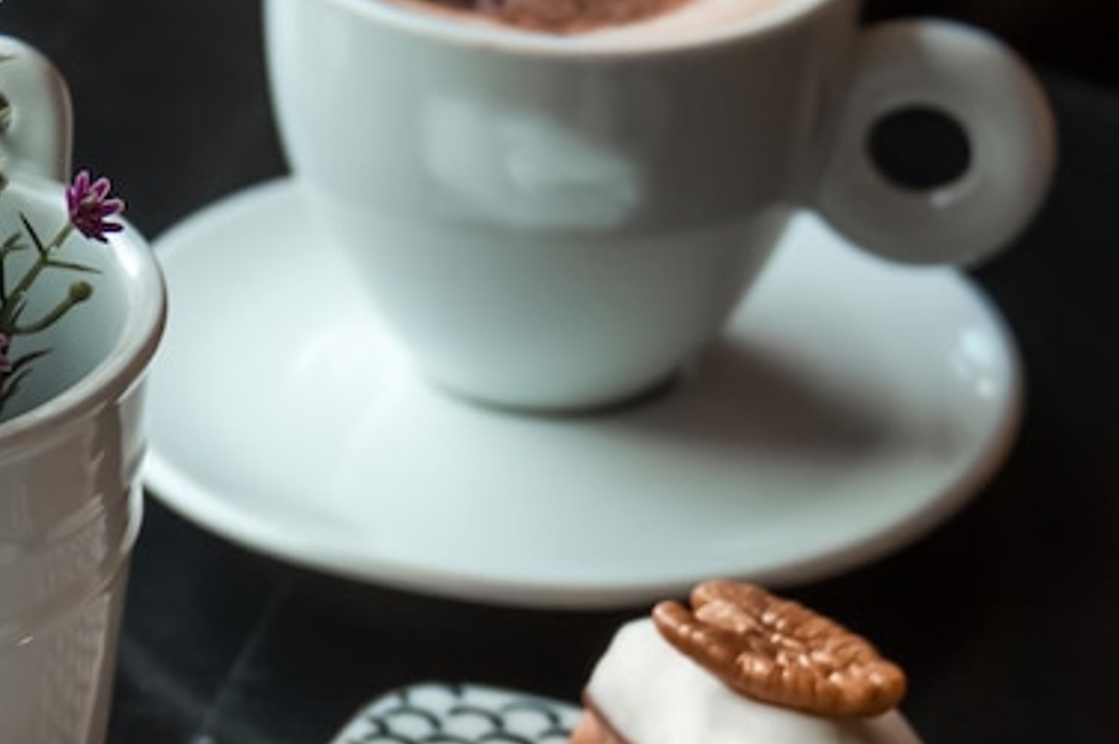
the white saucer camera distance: 73.9 centimetres
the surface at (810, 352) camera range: 78.8 centimetres
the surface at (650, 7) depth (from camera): 71.5 centimetres
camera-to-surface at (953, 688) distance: 70.5 centimetres
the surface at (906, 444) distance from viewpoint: 75.2 centimetres
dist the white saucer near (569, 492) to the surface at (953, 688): 7.6 centimetres
